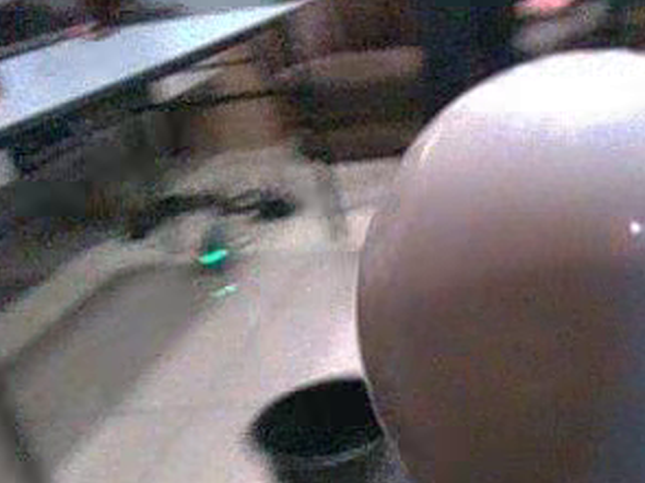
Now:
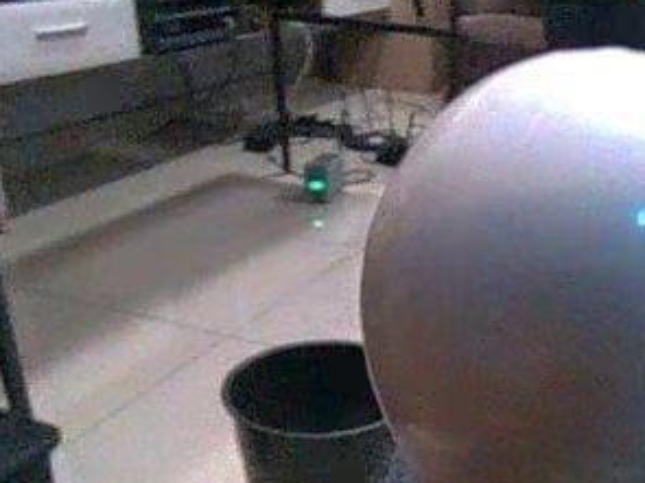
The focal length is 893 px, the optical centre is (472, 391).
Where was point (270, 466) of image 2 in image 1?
out of view
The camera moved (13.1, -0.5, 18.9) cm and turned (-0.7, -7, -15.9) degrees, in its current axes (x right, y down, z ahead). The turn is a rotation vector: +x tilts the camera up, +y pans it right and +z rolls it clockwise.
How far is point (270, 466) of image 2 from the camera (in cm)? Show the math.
In image 1: out of view, so can't triangulate
Depth ~ 98.7 cm
